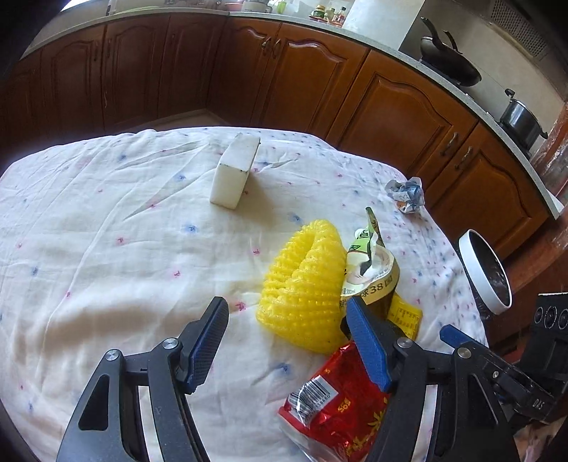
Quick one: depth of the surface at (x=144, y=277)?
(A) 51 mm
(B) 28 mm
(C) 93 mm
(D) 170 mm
D
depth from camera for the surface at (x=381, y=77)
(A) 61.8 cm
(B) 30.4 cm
A
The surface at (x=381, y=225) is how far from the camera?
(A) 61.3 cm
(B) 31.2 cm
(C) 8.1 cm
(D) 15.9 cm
B
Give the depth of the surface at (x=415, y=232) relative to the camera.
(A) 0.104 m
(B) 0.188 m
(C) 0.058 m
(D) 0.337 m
D
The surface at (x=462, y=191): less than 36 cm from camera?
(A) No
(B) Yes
A
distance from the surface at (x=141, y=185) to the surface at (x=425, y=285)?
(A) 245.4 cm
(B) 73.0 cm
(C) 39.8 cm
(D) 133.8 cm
C
